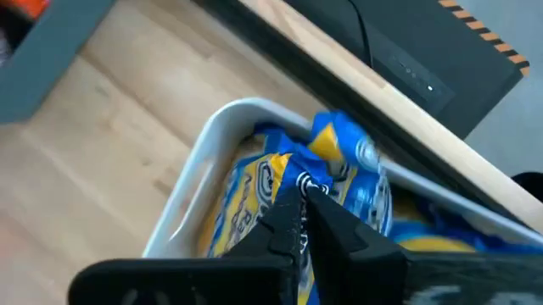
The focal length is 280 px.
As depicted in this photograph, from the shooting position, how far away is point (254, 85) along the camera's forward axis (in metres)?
0.221

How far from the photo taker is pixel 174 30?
0.226 metres

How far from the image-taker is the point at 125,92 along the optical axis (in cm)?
23.1

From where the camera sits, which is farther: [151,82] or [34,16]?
[151,82]

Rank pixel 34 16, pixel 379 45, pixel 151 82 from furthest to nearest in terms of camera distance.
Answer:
pixel 379 45, pixel 151 82, pixel 34 16

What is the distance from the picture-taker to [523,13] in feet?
3.254

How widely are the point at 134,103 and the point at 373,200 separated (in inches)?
7.98

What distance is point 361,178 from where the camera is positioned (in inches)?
5.57

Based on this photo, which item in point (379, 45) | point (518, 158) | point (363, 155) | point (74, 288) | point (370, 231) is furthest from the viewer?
point (518, 158)

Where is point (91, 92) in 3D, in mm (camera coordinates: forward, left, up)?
(233, 159, 51)

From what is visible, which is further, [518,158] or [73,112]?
[518,158]

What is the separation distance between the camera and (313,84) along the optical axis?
214 mm

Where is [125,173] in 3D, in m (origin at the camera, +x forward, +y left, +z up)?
(0.232, 0.129, -0.018)

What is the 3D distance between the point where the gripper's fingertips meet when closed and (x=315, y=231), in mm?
27

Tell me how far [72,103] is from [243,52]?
0.155 metres

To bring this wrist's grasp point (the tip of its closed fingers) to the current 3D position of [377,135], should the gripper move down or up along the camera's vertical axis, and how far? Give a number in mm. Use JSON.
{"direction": "up", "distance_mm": 32}

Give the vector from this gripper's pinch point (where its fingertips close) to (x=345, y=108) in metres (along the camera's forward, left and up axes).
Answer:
(0.108, -0.044, 0.053)

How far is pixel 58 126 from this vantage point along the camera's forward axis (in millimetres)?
236

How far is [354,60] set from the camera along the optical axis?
0.206 meters

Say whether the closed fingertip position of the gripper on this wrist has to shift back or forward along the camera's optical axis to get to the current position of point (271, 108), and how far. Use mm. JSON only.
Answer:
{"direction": "forward", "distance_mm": 61}

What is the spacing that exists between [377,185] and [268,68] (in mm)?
129

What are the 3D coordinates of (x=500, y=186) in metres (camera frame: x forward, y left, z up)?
(0.192, -0.157, -0.024)

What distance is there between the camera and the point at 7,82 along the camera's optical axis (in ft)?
0.628

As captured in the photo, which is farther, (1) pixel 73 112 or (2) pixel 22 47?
(1) pixel 73 112

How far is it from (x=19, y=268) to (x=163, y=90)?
0.672 ft

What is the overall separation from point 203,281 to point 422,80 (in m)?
0.641

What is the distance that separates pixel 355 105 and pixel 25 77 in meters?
0.247
